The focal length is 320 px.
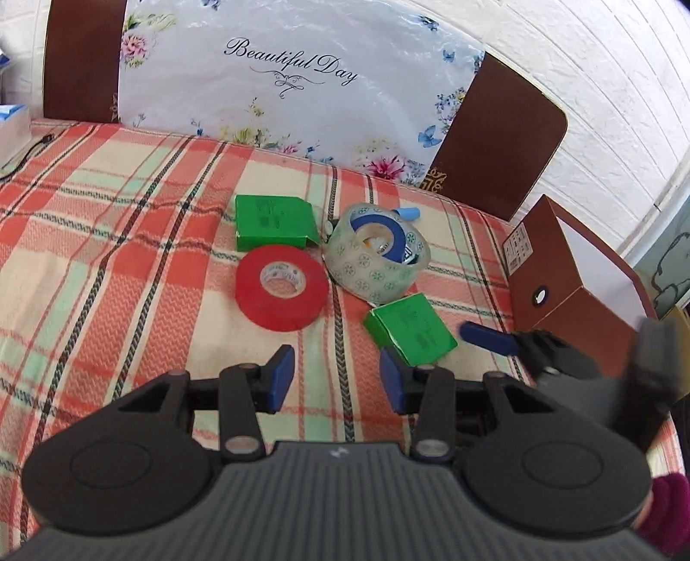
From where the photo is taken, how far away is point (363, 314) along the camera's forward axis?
26.9 centimetres

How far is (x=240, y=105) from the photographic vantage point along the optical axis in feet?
1.207

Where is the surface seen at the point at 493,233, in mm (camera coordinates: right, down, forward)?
(243, -71, 453)

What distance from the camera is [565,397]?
160 millimetres

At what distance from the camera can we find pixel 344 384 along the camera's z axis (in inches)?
8.65

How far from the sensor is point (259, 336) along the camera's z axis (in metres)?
0.225

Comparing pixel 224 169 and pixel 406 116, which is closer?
pixel 224 169

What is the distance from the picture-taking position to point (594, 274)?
16.21 inches

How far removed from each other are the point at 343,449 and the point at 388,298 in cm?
22.6

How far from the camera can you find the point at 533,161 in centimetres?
44.6

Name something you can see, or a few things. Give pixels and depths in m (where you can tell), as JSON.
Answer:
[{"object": "green box", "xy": [273, 222], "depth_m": 0.273}, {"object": "red tape", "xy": [280, 293], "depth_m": 0.238}, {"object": "brown box", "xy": [556, 280], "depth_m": 0.286}, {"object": "clear tape roll", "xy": [378, 266]}, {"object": "blue tape", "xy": [379, 231], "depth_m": 0.280}]

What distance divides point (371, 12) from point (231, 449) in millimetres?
431

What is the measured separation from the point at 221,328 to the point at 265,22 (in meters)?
0.349

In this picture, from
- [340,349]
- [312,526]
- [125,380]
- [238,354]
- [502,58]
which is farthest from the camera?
[502,58]

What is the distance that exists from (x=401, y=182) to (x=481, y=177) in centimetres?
13.9

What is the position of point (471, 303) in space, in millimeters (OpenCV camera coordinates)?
(150, 27, 334)

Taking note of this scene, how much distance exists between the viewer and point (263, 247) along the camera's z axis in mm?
258

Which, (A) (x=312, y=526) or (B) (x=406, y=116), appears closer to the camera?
(A) (x=312, y=526)
